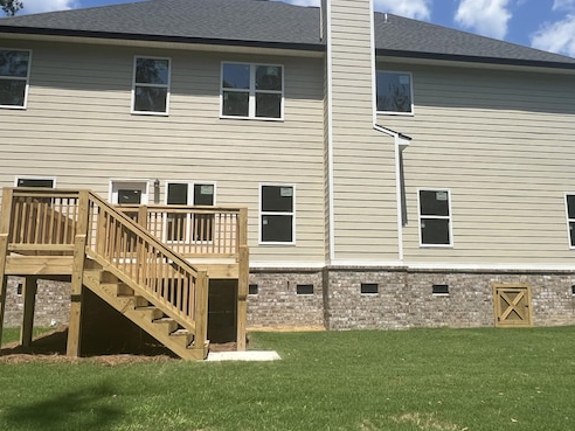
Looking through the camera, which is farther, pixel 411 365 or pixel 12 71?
pixel 12 71

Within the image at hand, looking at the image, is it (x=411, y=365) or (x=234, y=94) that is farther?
(x=234, y=94)

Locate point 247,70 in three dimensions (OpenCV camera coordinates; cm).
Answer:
(-96, -346, 1275)

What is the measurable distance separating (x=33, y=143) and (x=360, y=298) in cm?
787

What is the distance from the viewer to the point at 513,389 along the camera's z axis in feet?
17.8

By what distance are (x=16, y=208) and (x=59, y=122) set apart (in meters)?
5.24

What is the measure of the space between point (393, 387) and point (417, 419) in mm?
1107

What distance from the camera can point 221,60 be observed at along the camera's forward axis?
1265cm

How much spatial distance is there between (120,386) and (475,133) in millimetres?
10824

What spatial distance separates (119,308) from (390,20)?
40.7ft

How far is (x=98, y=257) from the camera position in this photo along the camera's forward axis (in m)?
7.12

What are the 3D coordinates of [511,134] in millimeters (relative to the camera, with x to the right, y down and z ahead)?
(5693, -2053, 13396)

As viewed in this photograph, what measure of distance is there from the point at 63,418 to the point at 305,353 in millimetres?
4017

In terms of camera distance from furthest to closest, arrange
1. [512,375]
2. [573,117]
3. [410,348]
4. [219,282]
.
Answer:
1. [573,117]
2. [219,282]
3. [410,348]
4. [512,375]

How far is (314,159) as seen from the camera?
1256 centimetres

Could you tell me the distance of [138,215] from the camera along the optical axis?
353 inches

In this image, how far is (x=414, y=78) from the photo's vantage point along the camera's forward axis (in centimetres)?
1330

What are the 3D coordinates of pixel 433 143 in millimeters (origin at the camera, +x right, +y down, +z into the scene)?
(3596, -1792, 13074)

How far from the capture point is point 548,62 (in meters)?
13.1

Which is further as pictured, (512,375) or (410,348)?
(410,348)

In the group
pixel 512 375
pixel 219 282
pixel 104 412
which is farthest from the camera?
pixel 219 282

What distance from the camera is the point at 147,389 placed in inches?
206

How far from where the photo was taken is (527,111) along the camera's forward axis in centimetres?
1354
